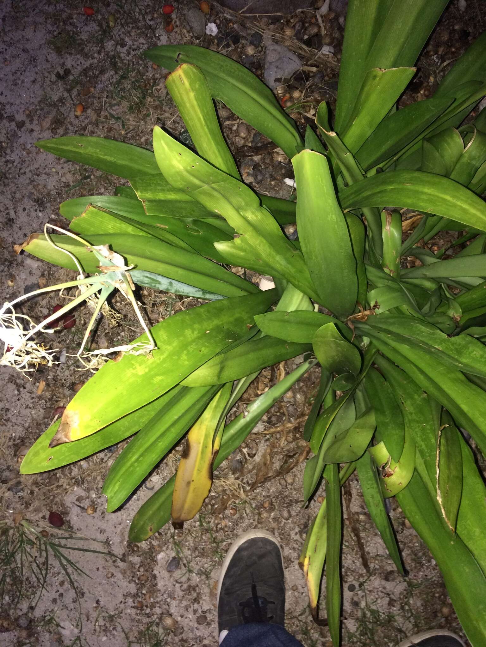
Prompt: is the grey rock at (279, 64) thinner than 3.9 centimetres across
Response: no

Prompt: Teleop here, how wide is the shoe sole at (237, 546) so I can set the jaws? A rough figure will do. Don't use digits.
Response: nine centimetres

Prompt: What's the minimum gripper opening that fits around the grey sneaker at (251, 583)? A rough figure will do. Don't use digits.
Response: eleven centimetres

